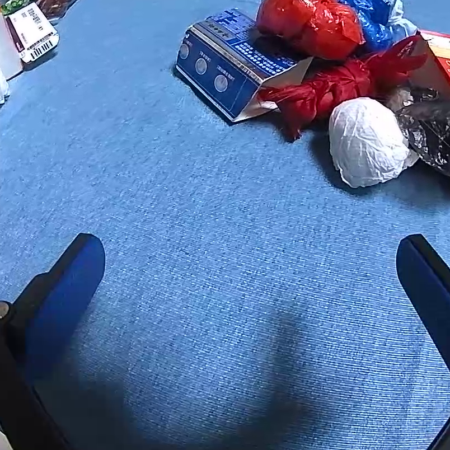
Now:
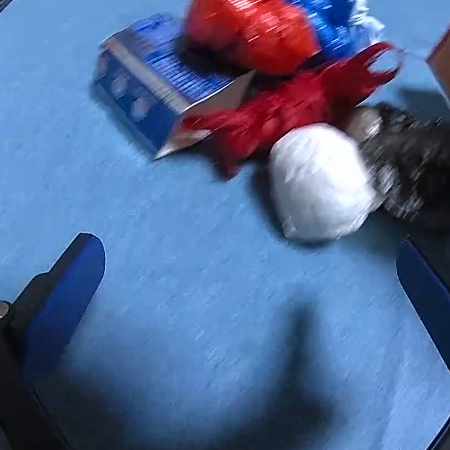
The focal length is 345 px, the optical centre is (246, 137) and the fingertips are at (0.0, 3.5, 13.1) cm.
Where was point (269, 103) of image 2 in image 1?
[325, 81]
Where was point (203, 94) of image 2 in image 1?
[274, 71]
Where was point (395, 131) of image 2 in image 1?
[425, 103]
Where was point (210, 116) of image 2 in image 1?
[280, 88]
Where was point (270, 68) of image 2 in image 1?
[327, 54]
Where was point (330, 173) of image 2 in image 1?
[375, 130]
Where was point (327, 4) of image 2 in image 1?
[370, 6]
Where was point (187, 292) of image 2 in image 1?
[258, 228]
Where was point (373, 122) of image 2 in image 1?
[407, 98]
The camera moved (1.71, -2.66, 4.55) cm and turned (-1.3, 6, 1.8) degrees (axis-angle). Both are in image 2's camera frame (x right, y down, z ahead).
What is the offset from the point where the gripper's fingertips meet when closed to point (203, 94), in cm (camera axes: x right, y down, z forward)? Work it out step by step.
Match in image 1: (274, 71)
Lens distortion: small
Without the rotation = (274, 71) rotated by (1.3, -6, -1.8) degrees = (236, 63)
Shift in x = 236 - 203 = 33 px
Pixels from centre = 236 - 246 = -10 px
Depth = (focal length * move right - pixels from centre * move ahead) / shift = (345 * 1.71 - (-10) * 4.55) / 33 = (589.95 - (-45.5)) / 33 = 635.45 / 33 = 19.3 cm
Right of the camera = (x - centre x) * depth / focal length = (203 - 246) * 19.3 / 345 = -2.4 cm
Down from the camera = (y - centre y) * depth / focal length = (94 - 137) * 19.3 / 345 = -2.4 cm
Offset = (right, down, depth) - fingertips = (-2.4, -2.4, 19.3) - (0.0, 3.5, 13.1) = (-2.4, -5.9, 6.2) cm
If I closed now, would that point be between the fingertips? no
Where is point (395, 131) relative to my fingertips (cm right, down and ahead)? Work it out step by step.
Match in image 1: (425, 103)
Lens distortion: too large to triangulate
Depth ~ 16.7 cm
Right of the camera ~ 7.7 cm
Down from the camera ~ -0.3 cm
Offset = (right, down, depth) - fingertips = (7.7, -0.3, 16.7) - (0.0, 3.5, 13.1) = (7.7, -3.8, 3.6) cm
If I closed now, would that point be between the fingertips? no
